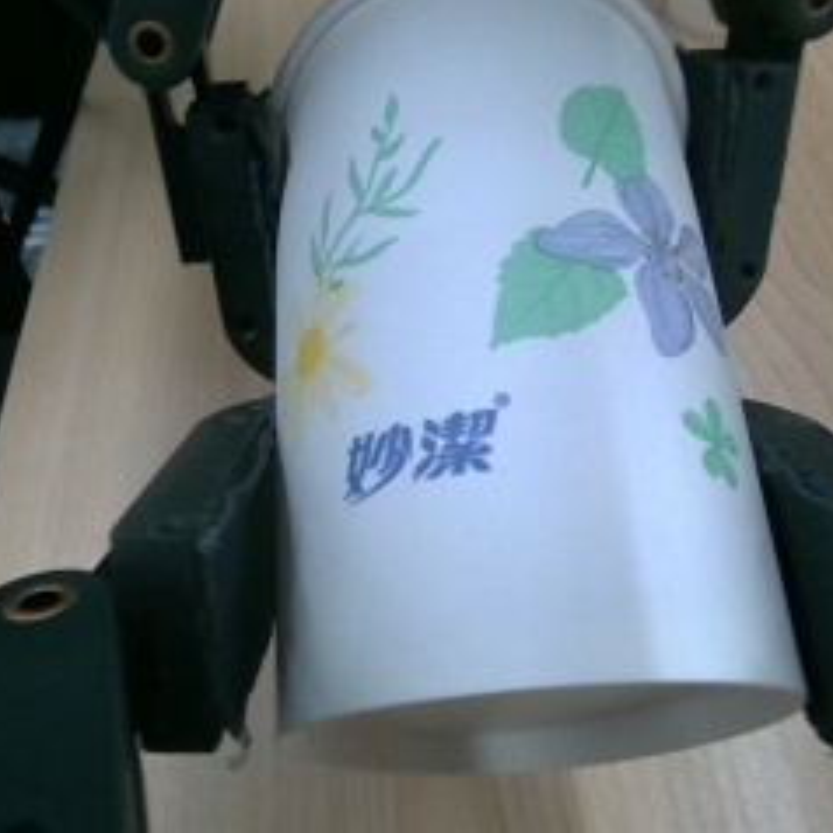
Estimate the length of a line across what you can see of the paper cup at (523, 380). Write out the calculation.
Physical size ≈ 4.5 cm
Opposite edges: (276, 382), (731, 379)
Size in pixels = √((731 − 276)² + (382 − 379)²) = 455 px
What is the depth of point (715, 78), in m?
0.102
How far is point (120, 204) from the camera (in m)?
0.287
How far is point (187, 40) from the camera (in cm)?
9.2
